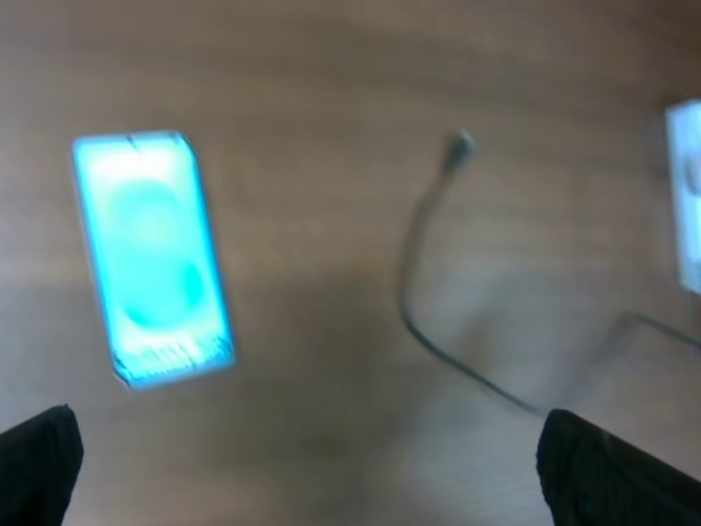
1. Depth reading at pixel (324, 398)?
roughly 33.3 cm
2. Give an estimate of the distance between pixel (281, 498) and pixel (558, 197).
roughly 35.8 cm
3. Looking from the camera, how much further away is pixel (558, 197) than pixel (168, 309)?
roughly 17.4 cm
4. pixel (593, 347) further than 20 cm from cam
yep
